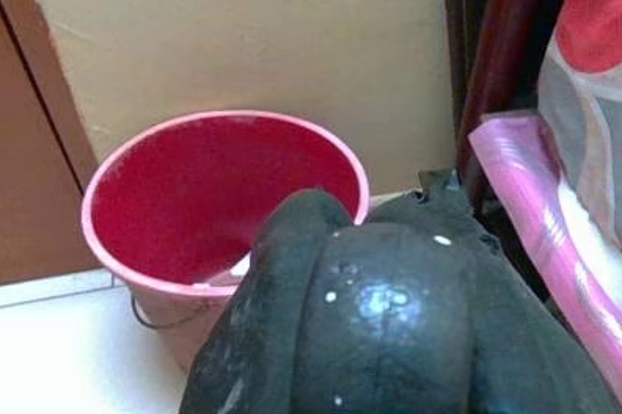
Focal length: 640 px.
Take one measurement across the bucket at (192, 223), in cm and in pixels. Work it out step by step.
Real span ≈ 26.4 cm
Edges: (126, 281), (310, 124)
Span in pixels = √((310 − 126)² + (281 − 124)²) = 242 px
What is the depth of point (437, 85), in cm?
79.8
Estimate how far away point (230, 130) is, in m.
0.771
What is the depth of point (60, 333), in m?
0.887
